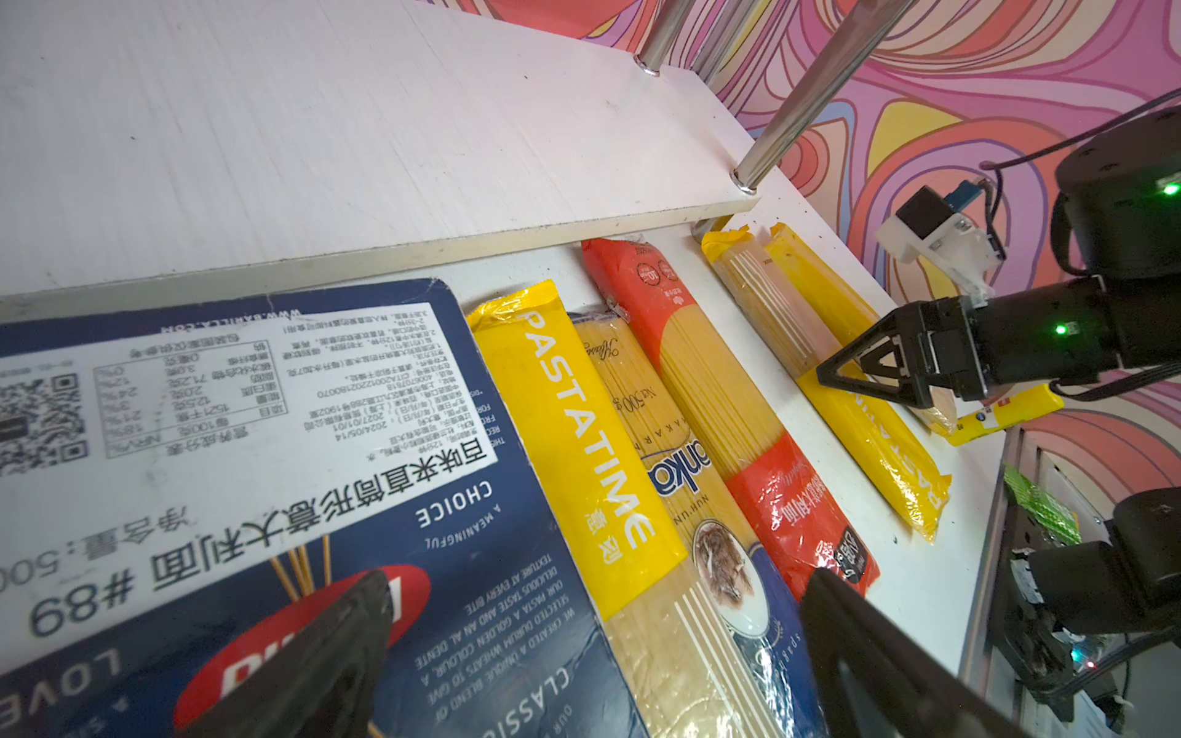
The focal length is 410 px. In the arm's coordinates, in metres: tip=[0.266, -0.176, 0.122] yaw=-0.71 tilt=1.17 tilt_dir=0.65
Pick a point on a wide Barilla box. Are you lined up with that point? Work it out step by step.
Wide Barilla box: pixel (252, 452)
Spot straight below the gripper: (530, 620)
Error right in the picture ≈ -0.084 m
Error up in the picture ≈ 0.032 m
Picture right, in the arm's axes = (cos(yaw), sin(yaw)) = (cos(-0.71), sin(-0.71)) = (0.758, -0.652)
Picture up, in the arm's axes = (-sin(yaw), cos(yaw)) = (0.652, 0.758)
Move = error right * picture right + error up * picture up = -0.084 * (0.758, -0.652) + 0.032 * (0.652, 0.758) = (-0.043, 0.079) m
Goal = tip + move = (0.266, -0.176) + (-0.043, 0.079) = (0.223, -0.097) m
Length of the move = sqrt((-0.043)^2 + 0.079^2) = 0.090 m
Lined up (within 0.02 m)? 0.090 >= 0.02, so no
